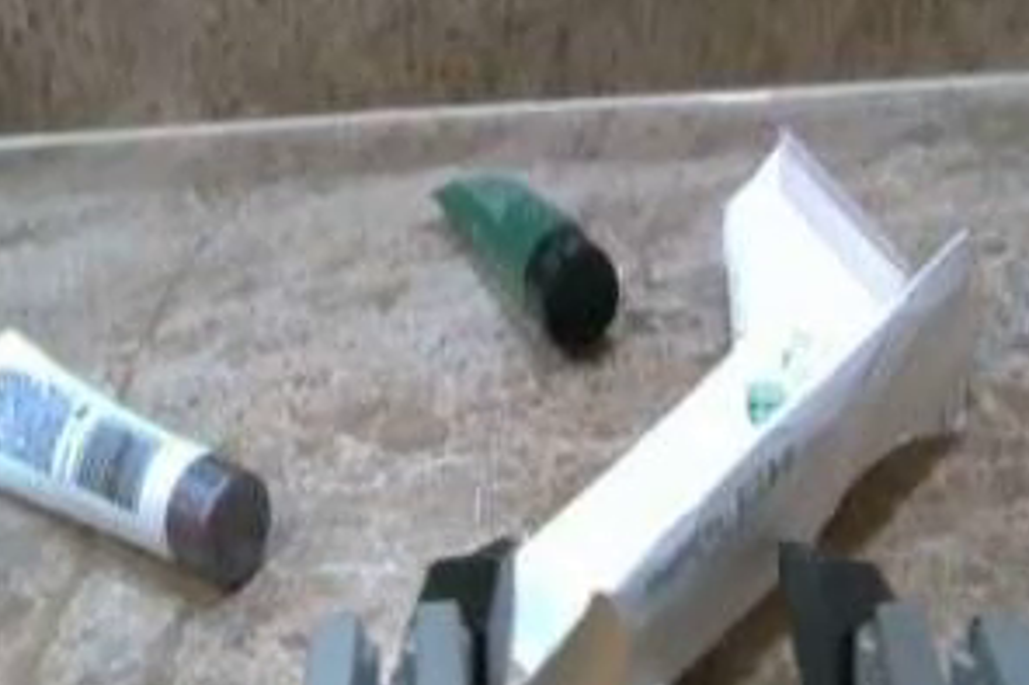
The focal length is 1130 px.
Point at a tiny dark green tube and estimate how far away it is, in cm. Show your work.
Pixel: (557, 276)
Edge pixels: (500, 283), (566, 217)
Size in pixels = sqrt((566 - 500)**2 + (283 - 217)**2) = 93 px
Actual size ~ 2.7 cm
Distance from the camera = focal length * actual size / size in pixels = 1130 * 2.7 / 93 = 32.8 cm
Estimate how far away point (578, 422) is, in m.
0.311
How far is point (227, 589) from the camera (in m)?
0.273
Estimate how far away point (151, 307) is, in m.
0.378
